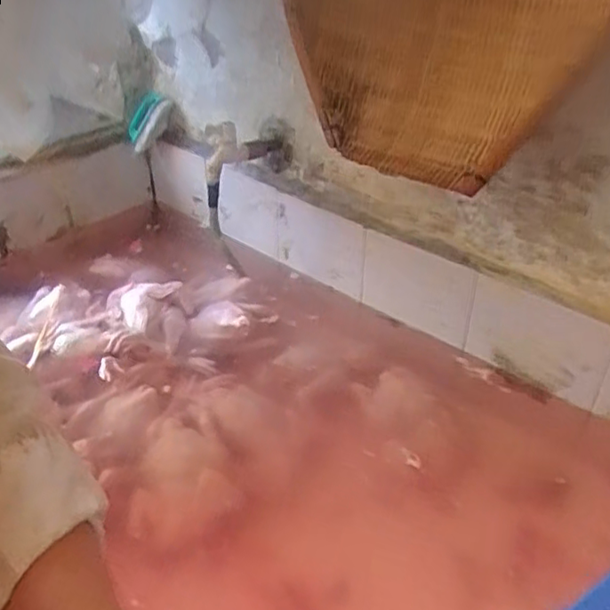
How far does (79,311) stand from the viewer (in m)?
1.042

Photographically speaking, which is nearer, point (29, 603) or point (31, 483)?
point (29, 603)

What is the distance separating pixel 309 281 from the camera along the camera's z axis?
114.4 centimetres

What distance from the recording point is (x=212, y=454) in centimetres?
83.3

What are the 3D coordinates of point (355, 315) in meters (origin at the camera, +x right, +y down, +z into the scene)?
(0.087, 0.018, 1.084)

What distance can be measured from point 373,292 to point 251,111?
0.370m

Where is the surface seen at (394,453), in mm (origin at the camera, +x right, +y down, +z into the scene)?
(116, 193, 816)

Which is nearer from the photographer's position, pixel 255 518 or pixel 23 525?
pixel 23 525

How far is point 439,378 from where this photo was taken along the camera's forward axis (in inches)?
37.69

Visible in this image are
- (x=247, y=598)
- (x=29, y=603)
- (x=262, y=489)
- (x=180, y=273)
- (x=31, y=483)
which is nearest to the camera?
(x=29, y=603)

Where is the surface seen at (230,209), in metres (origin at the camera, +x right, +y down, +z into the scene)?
(-0.144, -0.186, 1.223)

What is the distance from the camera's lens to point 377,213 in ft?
3.308

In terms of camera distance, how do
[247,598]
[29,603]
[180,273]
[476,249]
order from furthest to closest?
[180,273] > [476,249] > [247,598] > [29,603]

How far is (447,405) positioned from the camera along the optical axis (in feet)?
3.026

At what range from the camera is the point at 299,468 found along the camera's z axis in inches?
32.71

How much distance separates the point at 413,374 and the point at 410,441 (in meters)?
0.120

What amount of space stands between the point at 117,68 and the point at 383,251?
64.7cm

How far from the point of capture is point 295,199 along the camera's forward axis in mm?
1081

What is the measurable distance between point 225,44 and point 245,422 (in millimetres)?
601

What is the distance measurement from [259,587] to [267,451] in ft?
0.550

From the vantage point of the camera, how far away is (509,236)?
870mm

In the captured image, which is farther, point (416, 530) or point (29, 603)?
point (416, 530)
